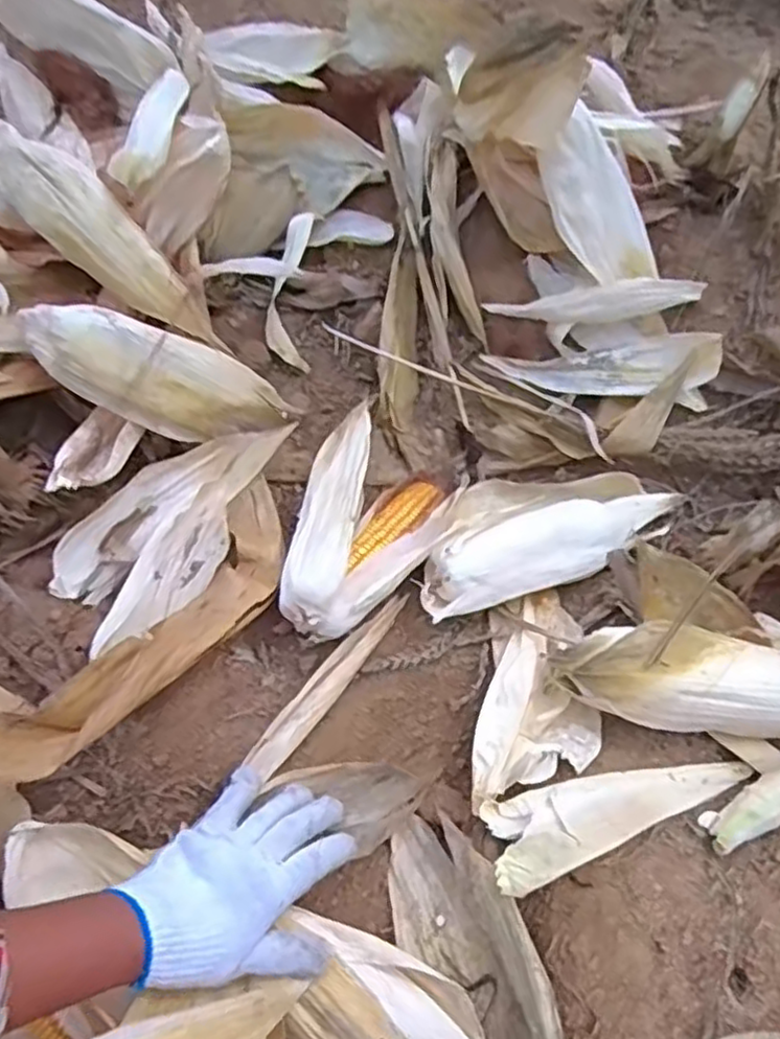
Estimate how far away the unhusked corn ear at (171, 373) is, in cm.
61.4
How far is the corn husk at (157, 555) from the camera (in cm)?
59.4
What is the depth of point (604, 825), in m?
0.529
